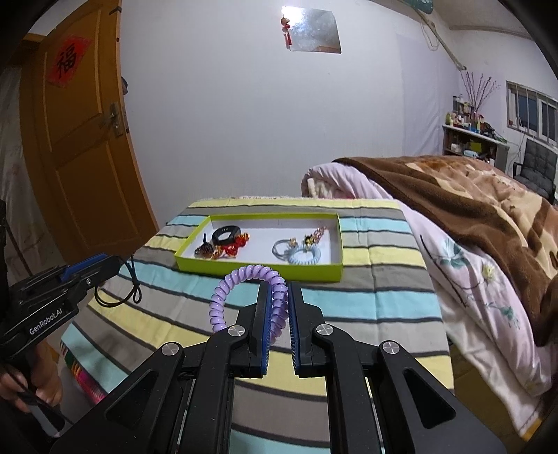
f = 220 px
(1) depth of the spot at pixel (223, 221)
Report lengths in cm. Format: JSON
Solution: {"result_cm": 45.8}
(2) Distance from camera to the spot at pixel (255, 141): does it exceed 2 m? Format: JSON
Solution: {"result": false}
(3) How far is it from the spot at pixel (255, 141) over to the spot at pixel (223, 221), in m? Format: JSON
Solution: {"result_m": 1.010}
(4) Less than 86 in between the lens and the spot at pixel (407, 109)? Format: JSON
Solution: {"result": true}
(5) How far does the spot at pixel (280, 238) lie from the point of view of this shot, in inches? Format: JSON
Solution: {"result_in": 16.0}
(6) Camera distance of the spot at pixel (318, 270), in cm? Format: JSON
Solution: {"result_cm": 28.9}
